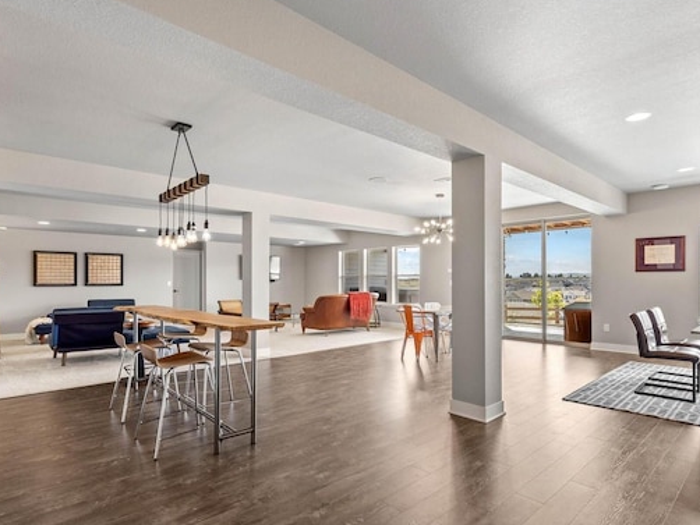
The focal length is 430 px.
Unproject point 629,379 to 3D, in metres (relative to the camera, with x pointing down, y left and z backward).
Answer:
(1.38, -3.29, -4.80)

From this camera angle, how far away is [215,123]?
12.8ft

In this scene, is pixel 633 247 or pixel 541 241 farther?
pixel 541 241

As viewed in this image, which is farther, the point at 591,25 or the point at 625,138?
the point at 625,138

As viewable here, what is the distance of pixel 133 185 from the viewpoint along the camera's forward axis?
5519mm

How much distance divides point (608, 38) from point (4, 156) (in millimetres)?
5592

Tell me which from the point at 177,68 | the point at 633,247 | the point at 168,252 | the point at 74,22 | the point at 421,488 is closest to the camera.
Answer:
the point at 74,22

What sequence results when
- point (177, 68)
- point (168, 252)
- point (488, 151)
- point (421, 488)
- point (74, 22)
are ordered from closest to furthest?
point (74, 22)
point (421, 488)
point (177, 68)
point (488, 151)
point (168, 252)

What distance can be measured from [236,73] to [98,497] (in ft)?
7.90

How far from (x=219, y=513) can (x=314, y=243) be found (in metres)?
10.3

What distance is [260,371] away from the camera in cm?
558

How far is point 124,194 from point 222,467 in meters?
4.04

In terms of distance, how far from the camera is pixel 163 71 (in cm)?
298

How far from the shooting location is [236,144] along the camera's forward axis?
447 cm

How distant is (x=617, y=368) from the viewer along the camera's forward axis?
17.8 ft

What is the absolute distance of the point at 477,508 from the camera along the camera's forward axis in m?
2.10

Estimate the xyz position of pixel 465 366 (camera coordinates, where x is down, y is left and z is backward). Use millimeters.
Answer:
(922, -1011, -3635)

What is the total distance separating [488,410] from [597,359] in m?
3.53

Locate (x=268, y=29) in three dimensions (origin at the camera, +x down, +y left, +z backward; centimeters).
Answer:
(-115, 40, -222)

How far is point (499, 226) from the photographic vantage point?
3.80m

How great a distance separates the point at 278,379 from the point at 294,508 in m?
3.03

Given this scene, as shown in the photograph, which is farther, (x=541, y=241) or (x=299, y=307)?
(x=299, y=307)

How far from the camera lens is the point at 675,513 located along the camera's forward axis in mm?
2017
